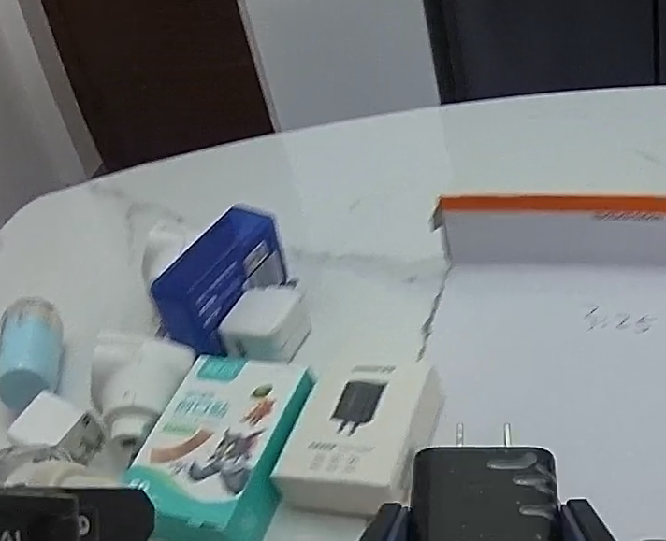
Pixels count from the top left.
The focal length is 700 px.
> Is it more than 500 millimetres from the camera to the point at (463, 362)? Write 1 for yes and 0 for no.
0
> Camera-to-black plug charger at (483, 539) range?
Roughly 123 millimetres
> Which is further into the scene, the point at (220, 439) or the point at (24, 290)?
The point at (24, 290)
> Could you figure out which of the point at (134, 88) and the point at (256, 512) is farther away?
The point at (134, 88)
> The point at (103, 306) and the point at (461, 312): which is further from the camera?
The point at (103, 306)
